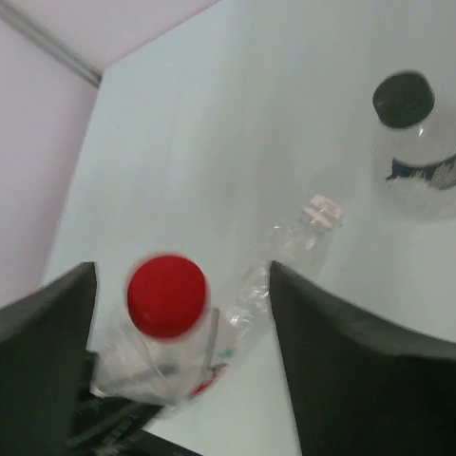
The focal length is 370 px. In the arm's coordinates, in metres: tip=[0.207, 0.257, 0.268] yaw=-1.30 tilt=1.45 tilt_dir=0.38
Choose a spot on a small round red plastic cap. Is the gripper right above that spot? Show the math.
Small round red plastic cap: pixel (166, 294)
Going straight down, the gripper lands at: (181, 272)
Error right in the picture: about 0.004 m
Error up in the picture: about -0.013 m
Picture right, in the arm's axes = (cos(yaw), sin(yaw)) = (cos(-1.30), sin(-1.30)) = (0.267, -0.964)
Picture up, in the arm's axes = (-sin(yaw), cos(yaw)) = (0.964, 0.267)
Move = error right * picture right + error up * picture up = 0.004 * (0.267, -0.964) + (-0.013) * (0.964, 0.267) = (-0.011, -0.007) m
New position = tip + move = (0.207, 0.257) + (-0.011, -0.007) = (0.196, 0.250) m
Length of the move = sqrt((-0.011)^2 + (-0.007)^2) = 0.013 m
Lined up (within 0.02 m)? 0.013 < 0.02, so yes
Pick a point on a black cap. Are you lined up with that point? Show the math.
Black cap: pixel (404, 100)
Going straight down, the gripper lands at: (181, 272)
Error right in the picture: about 0.088 m
Error up in the picture: about 0.112 m
Picture right, in the arm's axes = (cos(yaw), sin(yaw)) = (cos(-1.30), sin(-1.30)) = (0.267, -0.964)
Picture up, in the arm's axes = (-sin(yaw), cos(yaw)) = (0.964, 0.267)
Move = error right * picture right + error up * picture up = 0.088 * (0.267, -0.964) + 0.112 * (0.964, 0.267) = (0.131, -0.055) m
New position = tip + move = (0.207, 0.257) + (0.131, -0.055) = (0.338, 0.202) m
Length of the move = sqrt(0.131^2 + (-0.055)^2) = 0.142 m
Lined up (within 0.02 m)? 0.142 >= 0.02, so no
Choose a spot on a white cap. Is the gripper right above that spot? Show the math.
White cap: pixel (322, 209)
Going straight down, the gripper lands at: (181, 272)
Error right in the picture: about -0.009 m, ignoring height (the point only appears right of the landing spot because of the viewpoint)
Error up in the picture: about 0.131 m
Picture right, in the arm's axes = (cos(yaw), sin(yaw)) = (cos(-1.30), sin(-1.30)) = (0.267, -0.964)
Picture up, in the arm's axes = (-sin(yaw), cos(yaw)) = (0.964, 0.267)
Move = error right * picture right + error up * picture up = -0.009 * (0.267, -0.964) + 0.131 * (0.964, 0.267) = (0.124, 0.044) m
New position = tip + move = (0.207, 0.257) + (0.124, 0.044) = (0.331, 0.301) m
Length of the move = sqrt(0.124^2 + 0.044^2) = 0.132 m
Lined up (within 0.02 m)? 0.132 >= 0.02, so no
